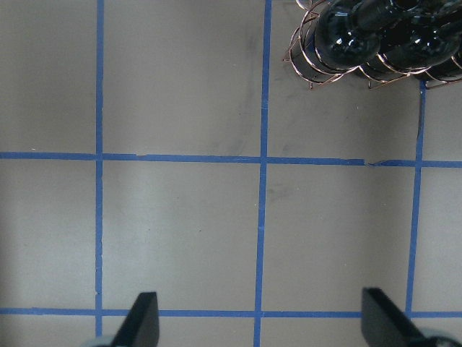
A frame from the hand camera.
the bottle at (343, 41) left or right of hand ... Right.
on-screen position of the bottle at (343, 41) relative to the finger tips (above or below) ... Above.
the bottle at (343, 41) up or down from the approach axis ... Up.
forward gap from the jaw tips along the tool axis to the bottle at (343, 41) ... 18.5 centimeters.
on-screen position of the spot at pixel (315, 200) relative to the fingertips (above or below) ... Above.
